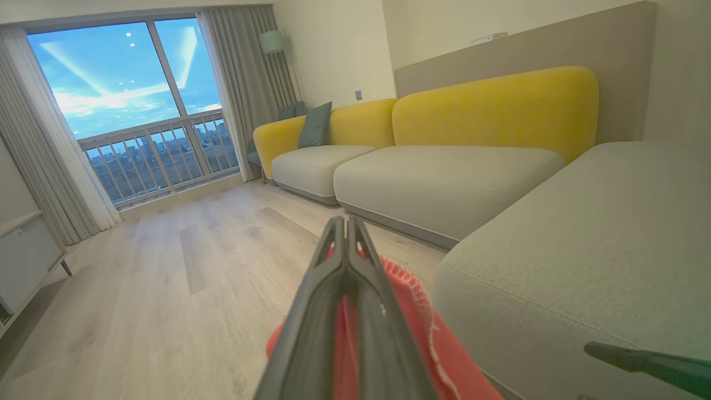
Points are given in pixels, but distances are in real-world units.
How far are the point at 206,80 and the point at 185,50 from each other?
398 mm

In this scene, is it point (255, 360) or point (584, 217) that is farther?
point (255, 360)

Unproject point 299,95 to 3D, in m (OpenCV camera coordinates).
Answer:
(-0.768, -1.395, 3.894)

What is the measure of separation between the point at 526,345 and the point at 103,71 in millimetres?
4215

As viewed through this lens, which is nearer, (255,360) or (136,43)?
(255,360)

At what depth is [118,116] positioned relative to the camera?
9.884ft

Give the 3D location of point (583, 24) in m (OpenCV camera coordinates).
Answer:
(1.062, -0.775, 1.186)

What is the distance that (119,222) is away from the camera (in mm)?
2955

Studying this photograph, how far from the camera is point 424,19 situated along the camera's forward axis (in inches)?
89.43

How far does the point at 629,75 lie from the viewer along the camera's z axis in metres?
1.123

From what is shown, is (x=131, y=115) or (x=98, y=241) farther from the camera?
(x=131, y=115)

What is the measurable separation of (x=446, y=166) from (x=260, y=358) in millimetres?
1076

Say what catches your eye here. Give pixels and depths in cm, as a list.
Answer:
- grey-green seat [583,249]: 50.5 cm

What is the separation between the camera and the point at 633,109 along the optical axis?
114.9cm

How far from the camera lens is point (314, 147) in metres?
2.689

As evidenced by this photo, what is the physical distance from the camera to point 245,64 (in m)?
3.433

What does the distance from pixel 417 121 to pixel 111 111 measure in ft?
11.070

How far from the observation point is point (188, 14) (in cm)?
317.2
